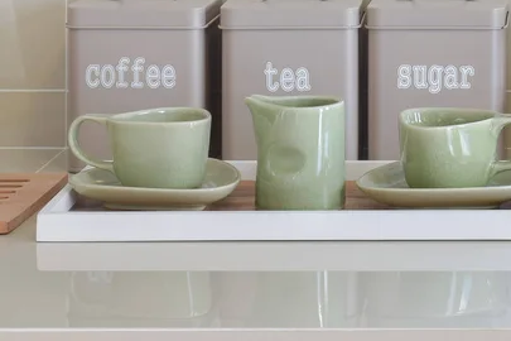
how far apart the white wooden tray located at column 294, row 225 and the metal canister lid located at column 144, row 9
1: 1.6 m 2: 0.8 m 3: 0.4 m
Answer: 3
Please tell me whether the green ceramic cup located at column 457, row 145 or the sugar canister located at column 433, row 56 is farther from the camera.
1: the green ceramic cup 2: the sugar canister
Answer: 2
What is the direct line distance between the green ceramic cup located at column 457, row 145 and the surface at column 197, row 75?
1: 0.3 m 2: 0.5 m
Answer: 1
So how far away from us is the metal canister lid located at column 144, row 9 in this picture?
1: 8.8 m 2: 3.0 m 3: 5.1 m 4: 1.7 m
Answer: 4
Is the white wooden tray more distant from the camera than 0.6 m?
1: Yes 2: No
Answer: 1
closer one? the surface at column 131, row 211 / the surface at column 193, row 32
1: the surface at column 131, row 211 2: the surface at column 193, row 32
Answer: 1
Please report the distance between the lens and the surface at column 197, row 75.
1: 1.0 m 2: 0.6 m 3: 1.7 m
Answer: 3
